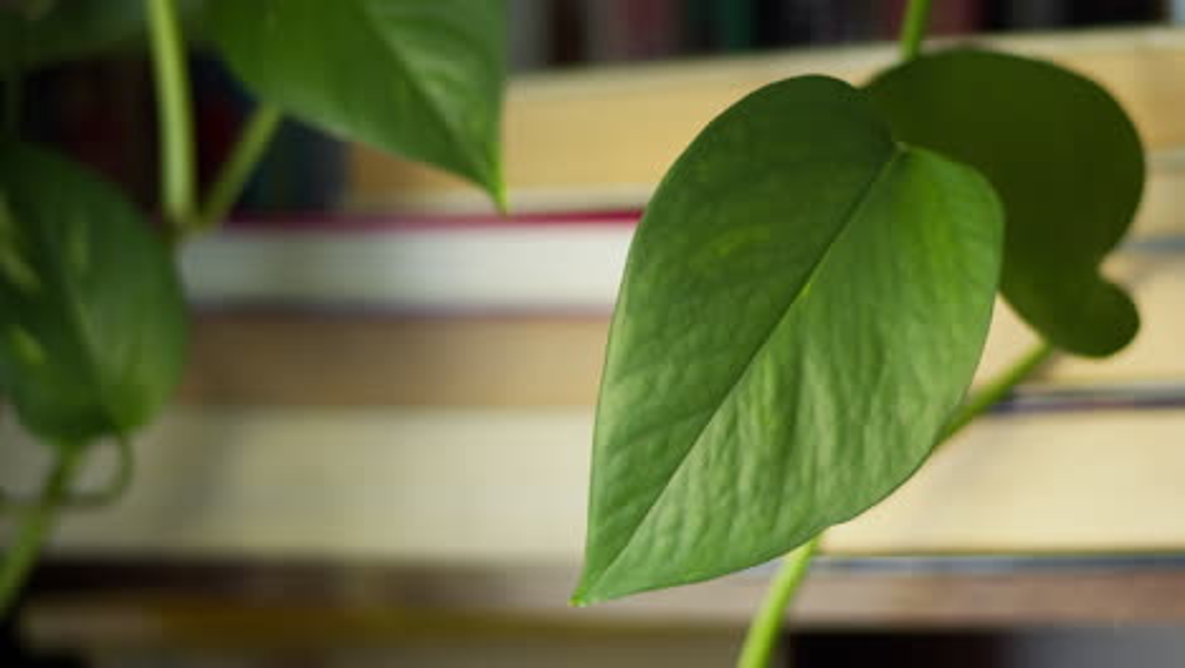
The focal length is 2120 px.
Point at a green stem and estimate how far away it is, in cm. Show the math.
Location: (239, 168)
Endpoints: (201, 231), (274, 107)
Size in the image = √((274 - 201)² + (231 - 107)²) = 144 px
Real size ≈ 3.3 cm
Depth = focal length × real size / size in the image = 2120 × 3.3 / 144 = 48.6 cm
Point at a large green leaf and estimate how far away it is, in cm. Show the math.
Location: (783, 337)
Endpoints: (636, 590), (890, 140)
Size in the image = √((890 - 636)² + (590 - 140)²) = 517 px
Real size ≈ 7.6 cm
Depth = focal length × real size / size in the image = 2120 × 7.6 / 517 = 31.2 cm
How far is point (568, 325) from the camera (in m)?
0.453
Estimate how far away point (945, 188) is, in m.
0.323
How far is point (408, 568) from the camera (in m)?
0.444
